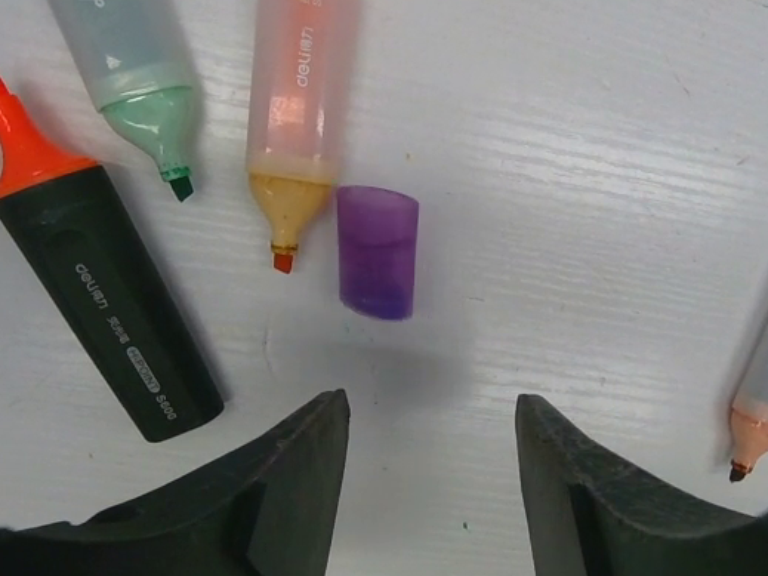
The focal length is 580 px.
The purple cap at (379, 218) sits 5.1cm from the gripper's fingertips.
Horizontally, the orange cap at (33, 162) is offset from the gripper to the left.
Along where the gripper points, the separation between its tips and the orange cap at (33, 162) is 3.9cm.
